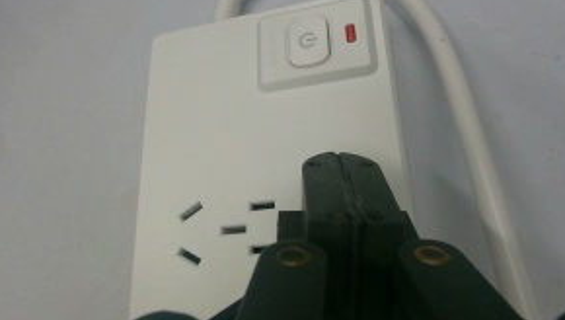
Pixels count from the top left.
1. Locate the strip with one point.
(256, 174)
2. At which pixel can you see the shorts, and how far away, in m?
Not in view.
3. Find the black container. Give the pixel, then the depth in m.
Black container not found.
